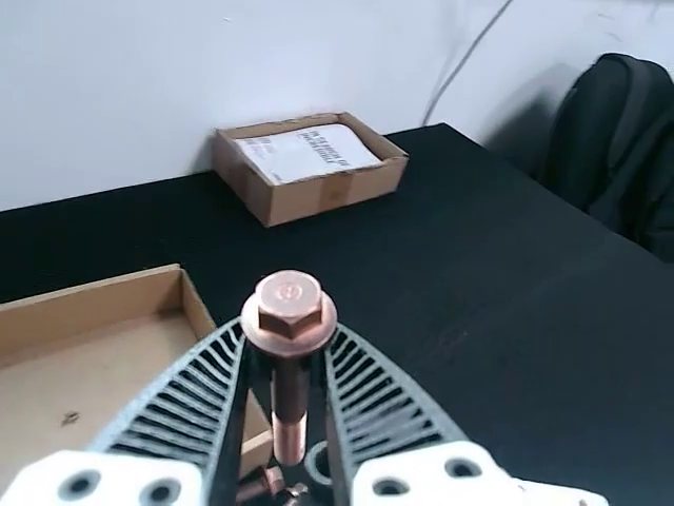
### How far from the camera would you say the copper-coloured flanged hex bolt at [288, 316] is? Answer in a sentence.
The camera sees the copper-coloured flanged hex bolt at [288, 316] at a depth of 10.2 cm.

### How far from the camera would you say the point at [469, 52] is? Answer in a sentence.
The camera sees the point at [469, 52] at a depth of 71.3 cm.

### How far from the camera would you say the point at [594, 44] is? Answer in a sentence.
The camera sees the point at [594, 44] at a depth of 96.9 cm.

